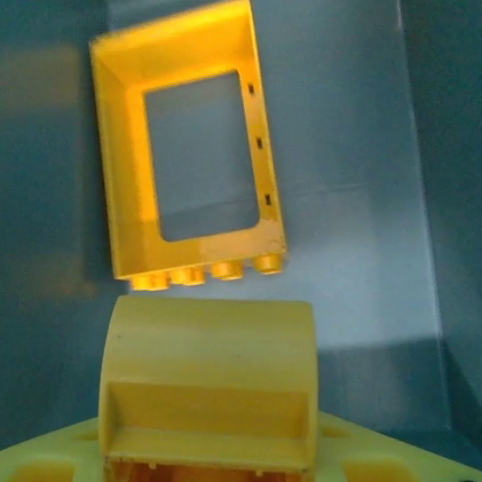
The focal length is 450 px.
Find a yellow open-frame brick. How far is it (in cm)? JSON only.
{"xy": [190, 173], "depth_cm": 19.6}
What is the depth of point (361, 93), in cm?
18.8
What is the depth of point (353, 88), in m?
0.189
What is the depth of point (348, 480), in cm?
6.9
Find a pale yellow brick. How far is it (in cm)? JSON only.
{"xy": [211, 368], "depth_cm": 6.7}
